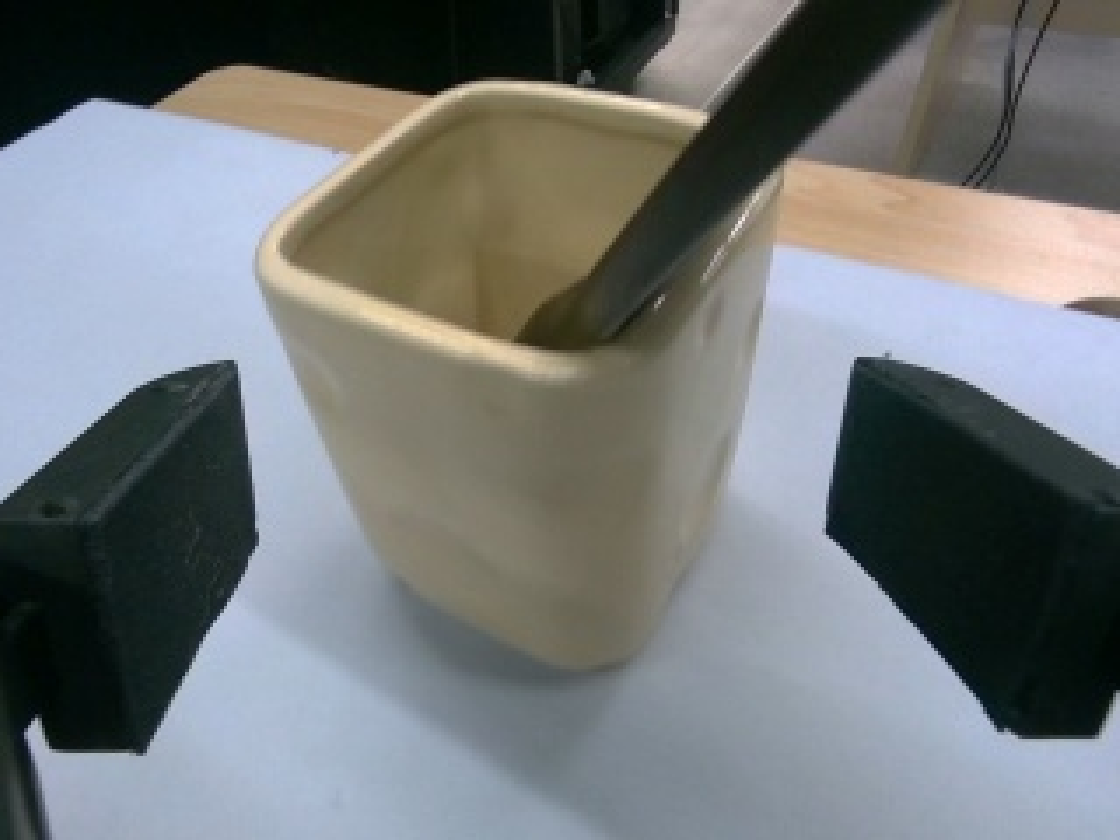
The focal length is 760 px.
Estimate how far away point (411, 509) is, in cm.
16.2
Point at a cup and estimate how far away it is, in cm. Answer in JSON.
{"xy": [533, 463], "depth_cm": 12.7}
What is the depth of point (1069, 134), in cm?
150.1
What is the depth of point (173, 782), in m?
0.188
